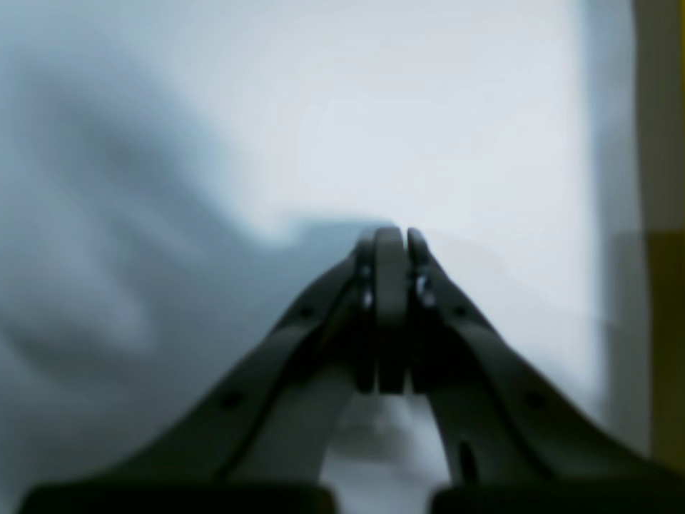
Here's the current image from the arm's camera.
1. Let me know the depth of point column 570, row 50.
11 cm
2. Find the distance between point column 91, row 92 and the camera.
14 cm
3. What depth does the camera see point column 556, row 81 at?
11 cm
4. What's the distance between point column 91, row 92 and point column 77, row 352?
10 cm
5. Find the depth of point column 228, row 163.
13 cm
6. Which sits further from the lens, point column 163, row 32 or point column 77, row 352?
Point column 77, row 352
7. Let me know the depth of point column 561, row 316.
12 cm
